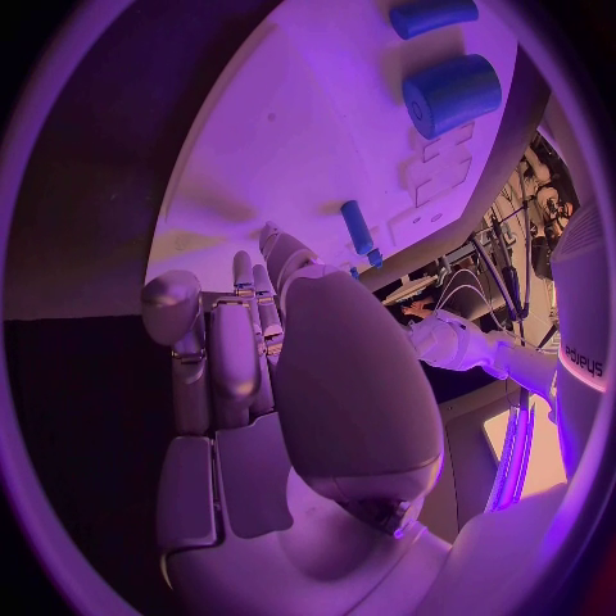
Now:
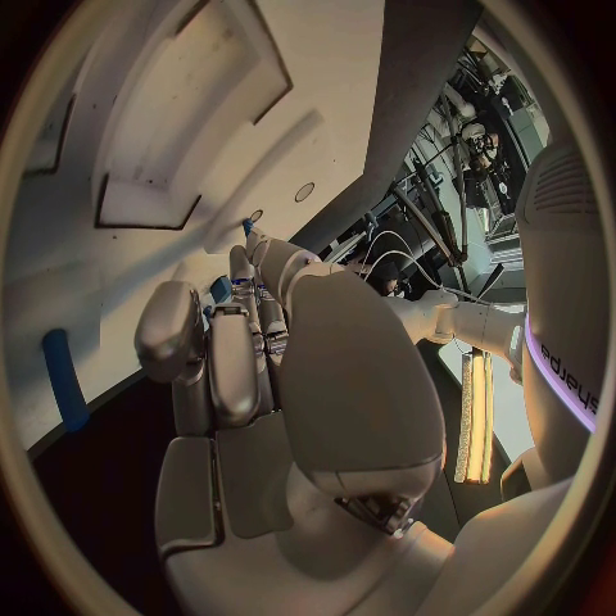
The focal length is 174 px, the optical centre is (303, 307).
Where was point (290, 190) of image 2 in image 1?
[433, 214]
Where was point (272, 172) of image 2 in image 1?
[435, 202]
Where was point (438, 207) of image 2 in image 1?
[508, 264]
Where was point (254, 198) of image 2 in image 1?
[423, 211]
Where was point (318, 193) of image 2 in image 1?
[439, 221]
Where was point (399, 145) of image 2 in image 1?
[484, 204]
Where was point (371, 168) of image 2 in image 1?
[465, 213]
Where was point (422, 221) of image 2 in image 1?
[493, 271]
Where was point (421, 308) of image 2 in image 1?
[484, 338]
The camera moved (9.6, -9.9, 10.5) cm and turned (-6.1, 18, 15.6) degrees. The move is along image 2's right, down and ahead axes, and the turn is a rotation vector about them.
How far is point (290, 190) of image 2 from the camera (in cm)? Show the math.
In image 1: (433, 214)
Lens distortion: too large to triangulate
Estimated depth ≈ 12.8 cm
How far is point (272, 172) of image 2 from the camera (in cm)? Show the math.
In image 1: (435, 202)
Lens distortion: too large to triangulate
Estimated depth ≈ 9.5 cm
